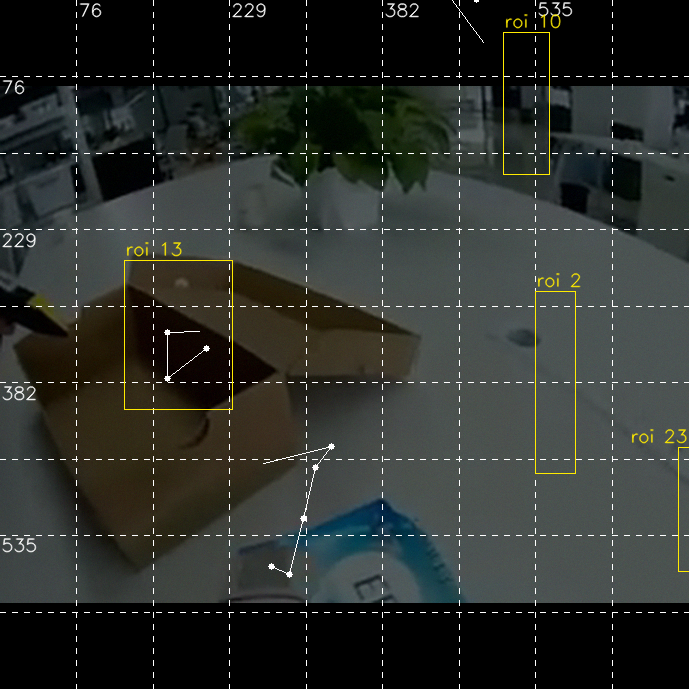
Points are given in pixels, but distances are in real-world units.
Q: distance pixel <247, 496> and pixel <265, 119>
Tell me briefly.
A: Close to 66.9 cm.
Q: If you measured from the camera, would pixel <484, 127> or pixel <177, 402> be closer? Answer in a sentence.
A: Pretty sure it's pixel <177, 402>.
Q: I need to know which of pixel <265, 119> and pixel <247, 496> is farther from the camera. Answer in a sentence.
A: Pixel <265, 119> is further away.
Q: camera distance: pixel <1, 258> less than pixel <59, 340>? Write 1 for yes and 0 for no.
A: 0
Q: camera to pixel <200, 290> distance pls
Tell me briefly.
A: Roughly 54.7 cm.
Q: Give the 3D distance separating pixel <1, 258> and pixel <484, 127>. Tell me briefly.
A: roughly 576.4 cm
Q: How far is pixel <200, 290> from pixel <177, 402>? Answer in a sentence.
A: My estimate is 17.8 cm.
